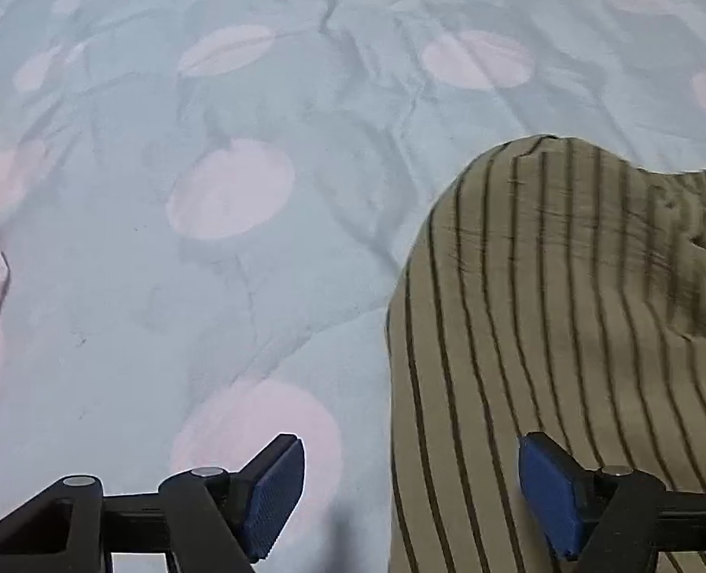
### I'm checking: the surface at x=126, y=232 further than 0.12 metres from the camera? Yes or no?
yes

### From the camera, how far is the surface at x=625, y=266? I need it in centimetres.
Maybe 20.7 centimetres.

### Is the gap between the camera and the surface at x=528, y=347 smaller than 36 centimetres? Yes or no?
yes

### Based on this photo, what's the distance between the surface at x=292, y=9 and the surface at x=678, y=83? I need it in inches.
Roughly 11.1 inches in a straight line.

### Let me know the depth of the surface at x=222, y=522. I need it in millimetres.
About 81 millimetres.

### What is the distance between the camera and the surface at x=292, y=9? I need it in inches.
16.2 inches, roughly.

